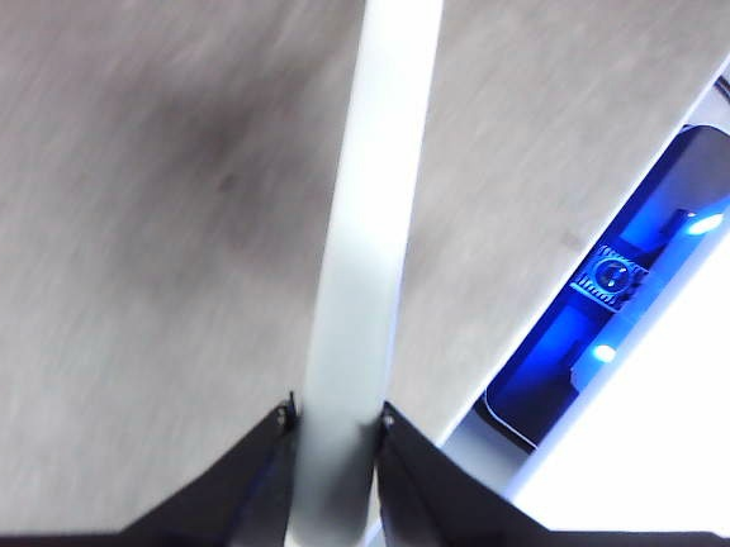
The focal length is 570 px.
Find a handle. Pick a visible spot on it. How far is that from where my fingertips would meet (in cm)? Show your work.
Where the fingertips would meet: pixel (333, 421), depth ≈ 13.3 cm
Handle: pixel (369, 228), depth ≈ 11.6 cm
Ahead = object depth − fingertip depth = 11.6 − 13.3 = -1.7 cm
Right of the fingertips ≈ 0.7 cm
Down from the fingertips ≈ -4.2 cm
Total distance = √(ahead² + right² + down²) = √((-1.7)² + 0.7² + (-4.2)²) = 4.6 cm
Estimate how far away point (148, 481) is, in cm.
29.1
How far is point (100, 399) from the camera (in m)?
0.293
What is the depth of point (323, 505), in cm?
11.5
